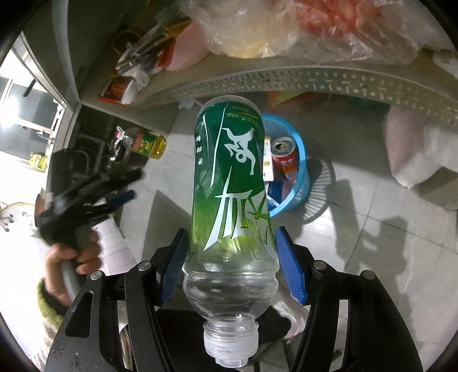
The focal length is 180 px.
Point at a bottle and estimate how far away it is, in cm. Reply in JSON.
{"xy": [231, 265], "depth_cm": 9.8}
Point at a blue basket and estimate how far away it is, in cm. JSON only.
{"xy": [275, 127], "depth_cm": 38.5}
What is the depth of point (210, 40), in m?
0.208
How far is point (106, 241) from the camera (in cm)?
28.9
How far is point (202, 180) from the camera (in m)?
0.121
